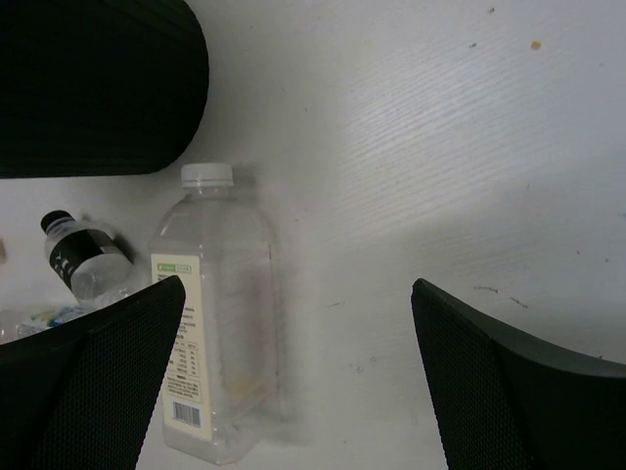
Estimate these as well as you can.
How far does the camera sit from the spot at (525, 353)? Give it in millimeters.
76 mm
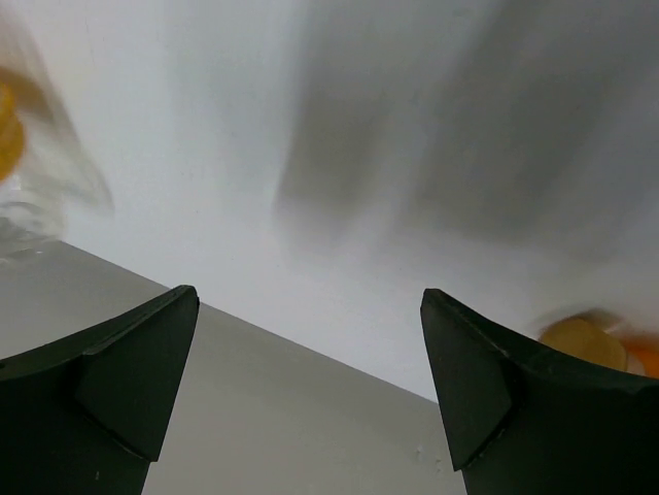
How far does the camera sit from the spot at (416, 160)? Give it in millimeters.
149 mm
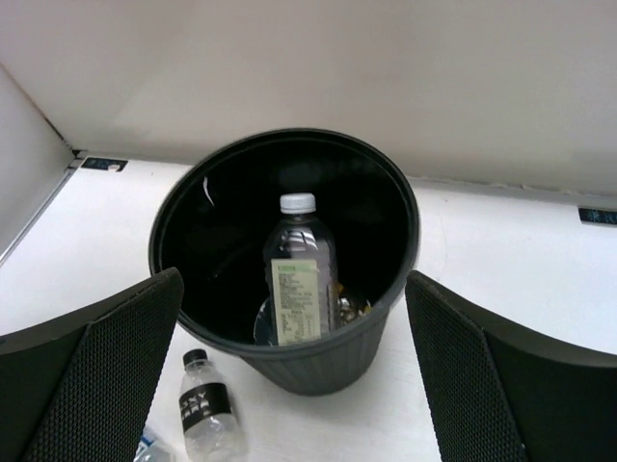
How far does the camera sit from the spot at (420, 291)? Give it in millimeters.
131 mm
